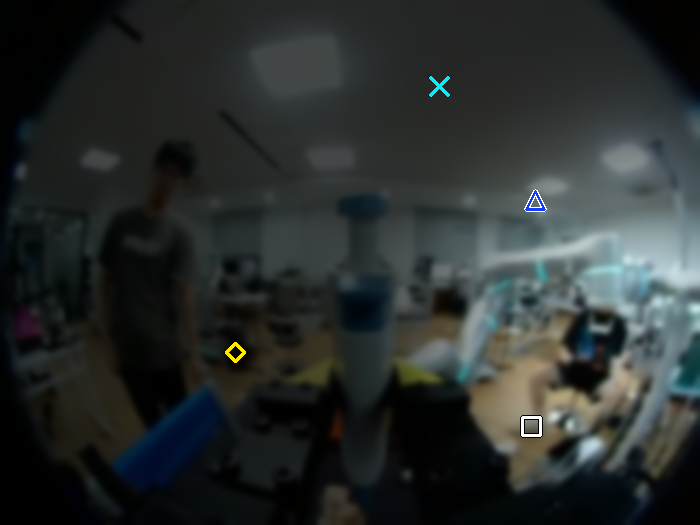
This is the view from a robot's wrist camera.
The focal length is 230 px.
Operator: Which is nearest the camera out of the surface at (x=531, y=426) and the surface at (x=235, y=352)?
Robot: the surface at (x=531, y=426)
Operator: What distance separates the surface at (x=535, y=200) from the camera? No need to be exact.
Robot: ~3.6 m
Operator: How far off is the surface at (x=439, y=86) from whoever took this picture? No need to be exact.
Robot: ~1.4 m
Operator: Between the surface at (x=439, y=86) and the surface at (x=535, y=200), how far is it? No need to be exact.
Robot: ~3.7 m
